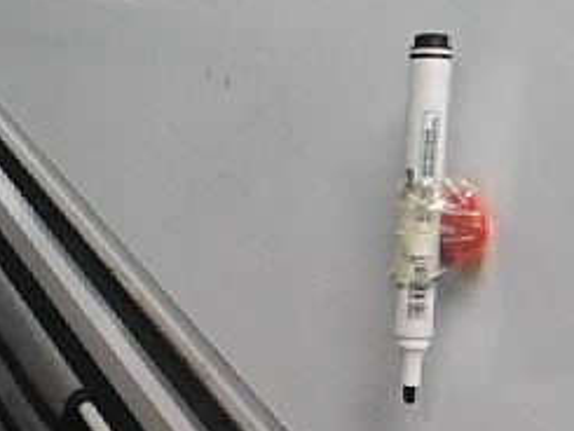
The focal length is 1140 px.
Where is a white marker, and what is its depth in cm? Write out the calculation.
Pixel: (418, 268)
Opposite edges: (409, 401), (432, 34)
Size in the image = √((432 − 409)² + (401 − 34)²) = 368 px
Physical size ≈ 13.5 cm
Depth = focal length × physical size / size in the image = 1140 × 13.5 / 368 = 41.8 cm
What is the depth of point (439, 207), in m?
0.412
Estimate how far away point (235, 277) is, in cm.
55.1
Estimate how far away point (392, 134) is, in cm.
45.9
